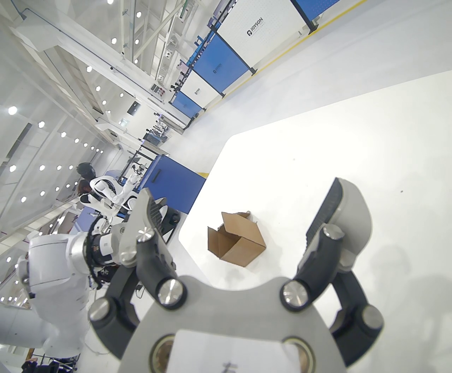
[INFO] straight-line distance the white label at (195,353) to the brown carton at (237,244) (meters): 0.342
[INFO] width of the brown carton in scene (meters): 0.124
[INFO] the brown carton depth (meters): 0.371
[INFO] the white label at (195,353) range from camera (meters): 0.043
